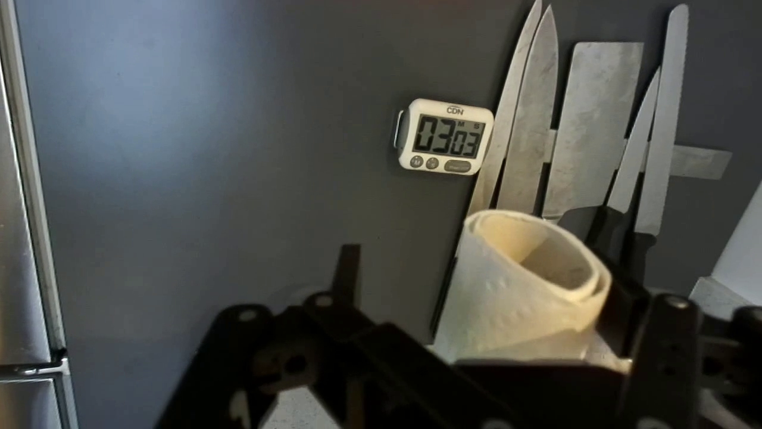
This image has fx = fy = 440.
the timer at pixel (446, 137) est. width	0.08 meters.
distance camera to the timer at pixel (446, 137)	0.38 meters.
